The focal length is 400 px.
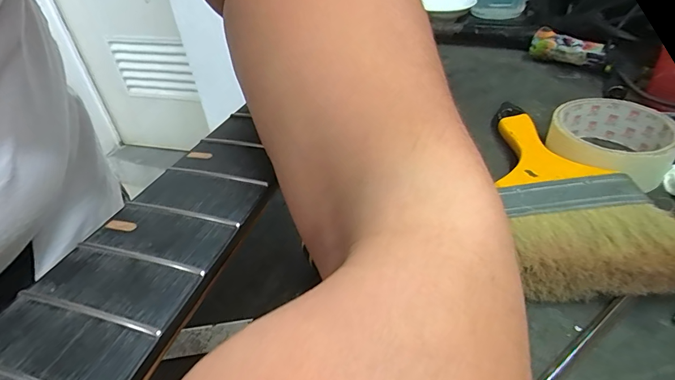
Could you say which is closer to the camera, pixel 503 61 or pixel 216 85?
pixel 503 61

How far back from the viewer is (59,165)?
259 mm

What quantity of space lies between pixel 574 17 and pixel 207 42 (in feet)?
2.672

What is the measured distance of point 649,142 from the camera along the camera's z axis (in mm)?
322

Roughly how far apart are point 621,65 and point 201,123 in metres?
1.262

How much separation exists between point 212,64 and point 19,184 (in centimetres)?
88.1

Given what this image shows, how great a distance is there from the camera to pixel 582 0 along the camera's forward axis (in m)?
0.472

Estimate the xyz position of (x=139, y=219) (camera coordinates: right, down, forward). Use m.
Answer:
(-0.073, 0.011, 0.145)

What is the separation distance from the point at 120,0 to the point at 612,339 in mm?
1476

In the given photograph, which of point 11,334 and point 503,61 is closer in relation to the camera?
point 11,334

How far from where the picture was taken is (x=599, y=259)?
21.7 centimetres

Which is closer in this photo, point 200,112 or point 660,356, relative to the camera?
point 660,356

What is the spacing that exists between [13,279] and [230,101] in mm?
848

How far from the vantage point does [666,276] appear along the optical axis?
0.692 feet

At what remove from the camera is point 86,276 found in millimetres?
124

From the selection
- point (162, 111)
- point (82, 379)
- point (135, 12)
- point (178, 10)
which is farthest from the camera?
point (162, 111)

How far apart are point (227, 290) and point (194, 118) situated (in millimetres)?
1255

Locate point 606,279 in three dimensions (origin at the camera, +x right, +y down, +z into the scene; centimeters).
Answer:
(14.8, 4.9, 21.8)

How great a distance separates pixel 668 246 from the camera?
210 millimetres

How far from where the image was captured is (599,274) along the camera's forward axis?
216 millimetres

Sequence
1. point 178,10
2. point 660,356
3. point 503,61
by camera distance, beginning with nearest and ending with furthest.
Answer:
1. point 660,356
2. point 503,61
3. point 178,10

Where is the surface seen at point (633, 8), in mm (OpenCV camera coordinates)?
(318, -195, 425)

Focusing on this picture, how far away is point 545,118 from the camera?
0.403 metres
